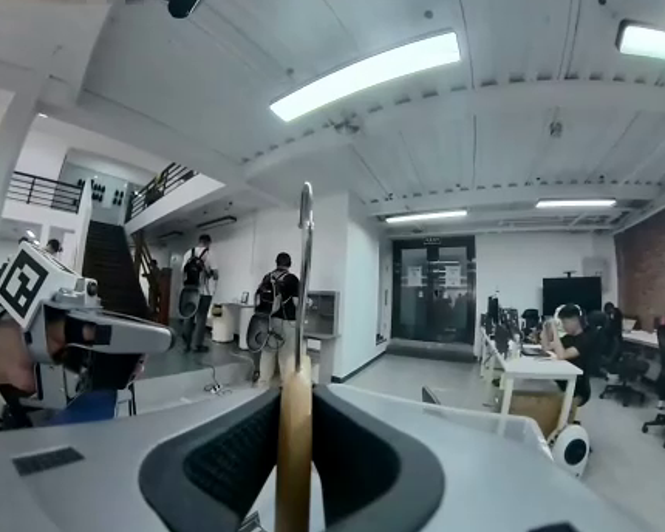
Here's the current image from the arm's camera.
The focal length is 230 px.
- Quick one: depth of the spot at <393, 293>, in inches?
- 221.8 in
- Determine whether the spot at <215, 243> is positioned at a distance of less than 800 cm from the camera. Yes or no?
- Yes
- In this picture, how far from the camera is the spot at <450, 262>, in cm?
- 508.9 cm
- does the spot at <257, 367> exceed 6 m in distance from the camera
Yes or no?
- No
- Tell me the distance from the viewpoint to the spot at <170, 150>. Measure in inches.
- 79.0 in
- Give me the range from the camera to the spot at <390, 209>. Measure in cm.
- 394.8 cm
